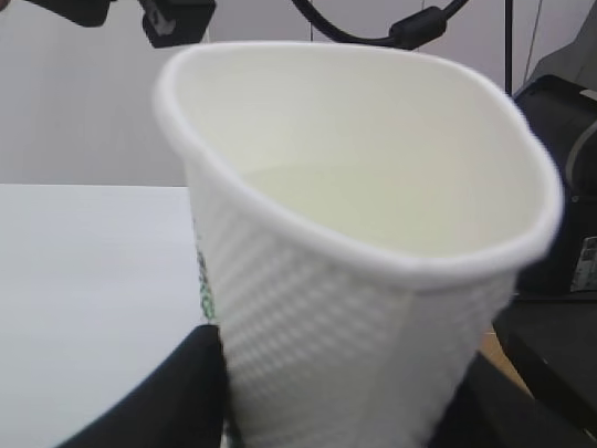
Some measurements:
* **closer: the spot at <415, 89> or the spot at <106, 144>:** The spot at <415, 89>
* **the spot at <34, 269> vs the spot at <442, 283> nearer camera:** The spot at <442, 283>
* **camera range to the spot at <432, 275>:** 65 mm
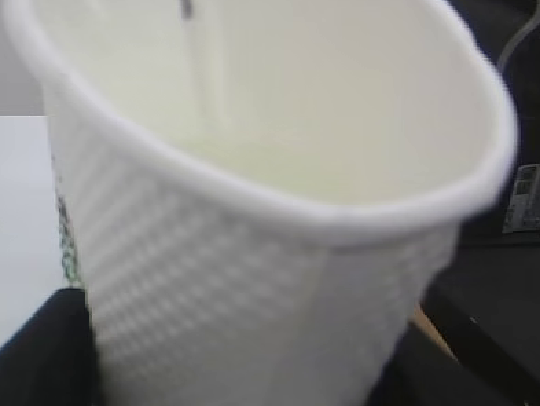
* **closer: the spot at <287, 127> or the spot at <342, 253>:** The spot at <342, 253>
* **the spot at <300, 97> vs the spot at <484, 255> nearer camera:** The spot at <300, 97>
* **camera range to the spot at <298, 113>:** 128 mm
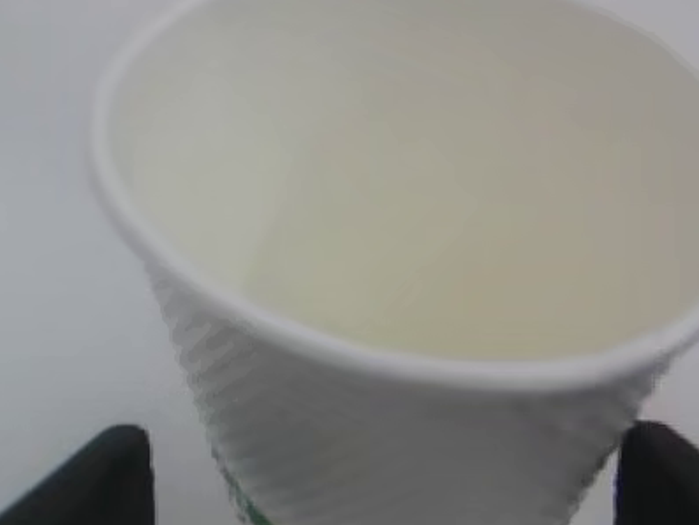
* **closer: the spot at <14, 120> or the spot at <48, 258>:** The spot at <48, 258>
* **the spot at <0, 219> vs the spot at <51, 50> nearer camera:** The spot at <0, 219>
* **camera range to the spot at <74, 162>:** 294 mm
